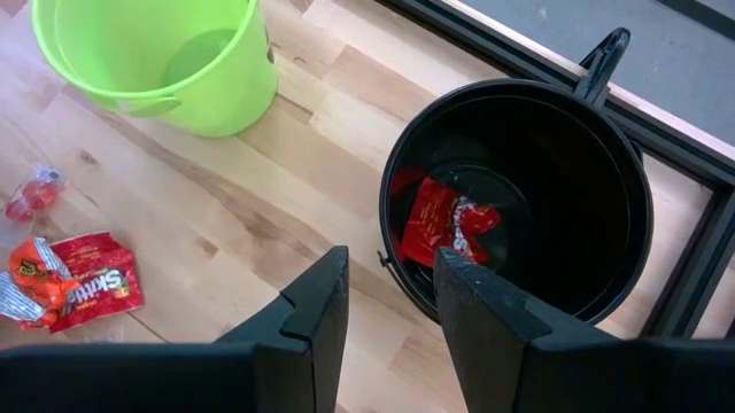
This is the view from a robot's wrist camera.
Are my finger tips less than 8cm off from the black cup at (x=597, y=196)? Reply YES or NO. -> NO.
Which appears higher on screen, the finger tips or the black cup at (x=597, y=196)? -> The black cup at (x=597, y=196).
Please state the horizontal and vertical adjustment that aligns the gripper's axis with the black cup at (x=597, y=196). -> Right: 13.6cm and down: 2.2cm.
